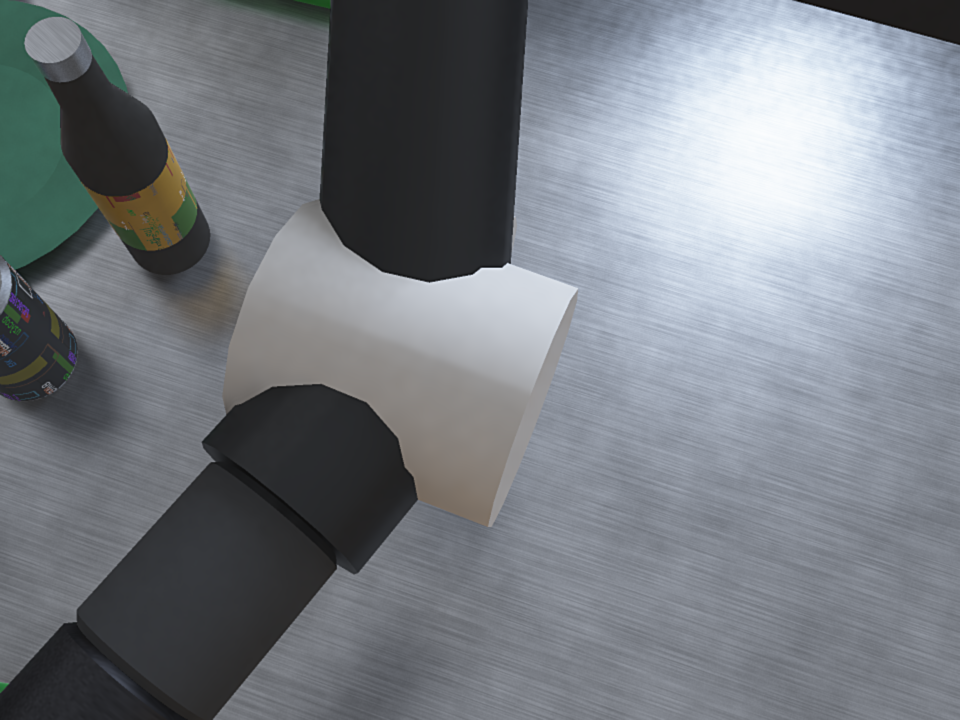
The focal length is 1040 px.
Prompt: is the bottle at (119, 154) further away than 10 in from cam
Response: yes

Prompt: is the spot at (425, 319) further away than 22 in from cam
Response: no

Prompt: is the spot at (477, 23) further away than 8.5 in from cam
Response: yes

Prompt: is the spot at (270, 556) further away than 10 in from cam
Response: yes

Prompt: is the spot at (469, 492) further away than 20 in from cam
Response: no

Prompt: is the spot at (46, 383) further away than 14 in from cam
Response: yes

